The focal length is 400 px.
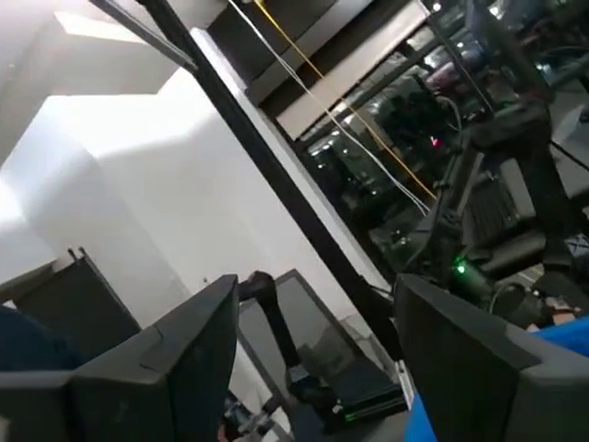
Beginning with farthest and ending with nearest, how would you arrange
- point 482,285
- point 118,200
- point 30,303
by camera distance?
point 118,200
point 30,303
point 482,285

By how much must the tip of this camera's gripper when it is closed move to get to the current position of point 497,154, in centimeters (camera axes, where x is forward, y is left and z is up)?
(53.6, -31.7, 12.6)

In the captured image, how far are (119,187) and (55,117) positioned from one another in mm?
728

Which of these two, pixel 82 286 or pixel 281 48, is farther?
pixel 281 48

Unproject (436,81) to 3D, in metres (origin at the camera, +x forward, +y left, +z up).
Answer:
(3.475, -1.221, 1.204)

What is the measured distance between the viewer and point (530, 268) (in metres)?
1.007

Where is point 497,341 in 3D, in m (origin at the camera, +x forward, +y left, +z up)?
(0.069, -0.035, -0.021)

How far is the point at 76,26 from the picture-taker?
8.307 feet

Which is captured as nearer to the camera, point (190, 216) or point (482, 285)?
point (482, 285)

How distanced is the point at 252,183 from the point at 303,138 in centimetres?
68.0

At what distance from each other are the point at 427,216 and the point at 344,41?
10.618ft

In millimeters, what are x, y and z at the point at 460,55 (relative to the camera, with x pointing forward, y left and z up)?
(3382, -1395, 1389)

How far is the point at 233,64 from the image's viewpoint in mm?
3660

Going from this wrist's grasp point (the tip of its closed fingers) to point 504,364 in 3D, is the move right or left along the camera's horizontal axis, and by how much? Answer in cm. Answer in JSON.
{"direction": "right", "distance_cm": 2.5}

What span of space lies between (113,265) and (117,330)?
1.198 metres

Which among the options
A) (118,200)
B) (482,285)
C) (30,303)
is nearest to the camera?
(482,285)

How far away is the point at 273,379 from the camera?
1.915 m

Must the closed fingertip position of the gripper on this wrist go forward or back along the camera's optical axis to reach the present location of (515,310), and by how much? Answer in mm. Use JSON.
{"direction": "forward", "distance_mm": 451}

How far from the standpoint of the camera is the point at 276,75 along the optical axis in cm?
359.1

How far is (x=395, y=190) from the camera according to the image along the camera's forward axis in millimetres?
3667

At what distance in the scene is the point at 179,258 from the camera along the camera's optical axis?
123.09 inches

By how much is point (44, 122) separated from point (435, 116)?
3.226 meters

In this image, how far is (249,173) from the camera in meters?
3.435

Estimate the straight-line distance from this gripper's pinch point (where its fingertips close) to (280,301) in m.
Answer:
2.012

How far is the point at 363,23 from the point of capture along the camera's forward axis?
3414 millimetres

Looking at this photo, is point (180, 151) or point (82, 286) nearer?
point (82, 286)

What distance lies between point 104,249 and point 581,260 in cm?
320.8
